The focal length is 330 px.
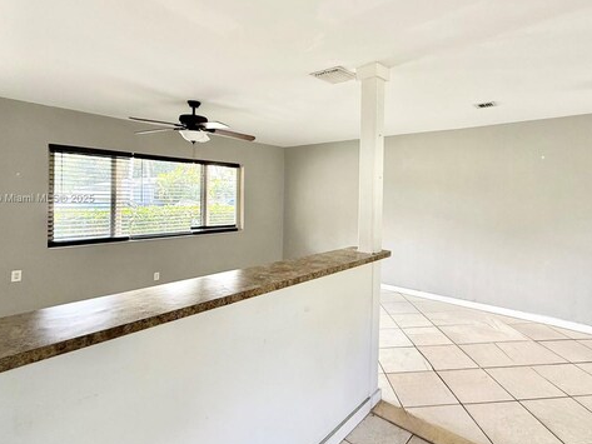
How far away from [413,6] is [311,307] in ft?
5.32

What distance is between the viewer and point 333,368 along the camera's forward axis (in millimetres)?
2020

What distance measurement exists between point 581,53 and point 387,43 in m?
1.26

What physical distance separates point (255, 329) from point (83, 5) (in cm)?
180

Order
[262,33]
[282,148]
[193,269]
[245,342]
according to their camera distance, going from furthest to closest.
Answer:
[282,148] → [193,269] → [262,33] → [245,342]

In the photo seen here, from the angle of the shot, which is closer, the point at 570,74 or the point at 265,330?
the point at 265,330

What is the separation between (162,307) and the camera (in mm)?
1253

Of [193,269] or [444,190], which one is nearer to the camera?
[444,190]

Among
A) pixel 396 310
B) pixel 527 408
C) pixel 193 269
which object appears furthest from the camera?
pixel 193 269

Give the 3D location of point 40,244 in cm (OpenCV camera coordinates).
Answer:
(-271, 22, 394)

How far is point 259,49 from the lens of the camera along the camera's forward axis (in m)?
2.08

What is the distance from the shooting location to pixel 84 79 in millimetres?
2878

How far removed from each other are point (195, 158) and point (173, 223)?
1020 millimetres

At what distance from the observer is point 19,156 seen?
372cm

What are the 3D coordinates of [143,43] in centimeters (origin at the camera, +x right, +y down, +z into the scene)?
(-93, -112, 210)

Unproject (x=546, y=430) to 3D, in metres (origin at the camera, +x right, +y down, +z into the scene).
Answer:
(1.60, 1.33, 2.02)

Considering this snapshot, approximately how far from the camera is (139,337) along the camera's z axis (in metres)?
1.20

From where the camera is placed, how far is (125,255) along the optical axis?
453 centimetres

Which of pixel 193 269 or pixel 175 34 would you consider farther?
pixel 193 269

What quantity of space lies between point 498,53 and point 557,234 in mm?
2571

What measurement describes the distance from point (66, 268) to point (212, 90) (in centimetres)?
272

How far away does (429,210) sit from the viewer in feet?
14.7

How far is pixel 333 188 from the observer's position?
568cm
